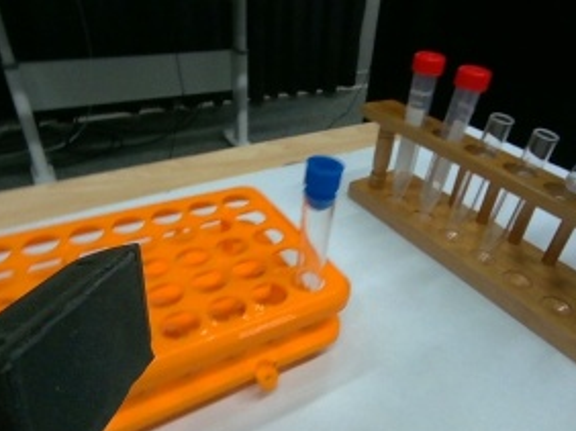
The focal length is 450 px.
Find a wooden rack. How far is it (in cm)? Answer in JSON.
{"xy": [525, 280], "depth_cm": 30.4}
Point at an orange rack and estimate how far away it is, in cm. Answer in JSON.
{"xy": [240, 323], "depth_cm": 20.3}
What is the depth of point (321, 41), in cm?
237.4
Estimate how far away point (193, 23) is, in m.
1.848
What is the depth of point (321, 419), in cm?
22.1
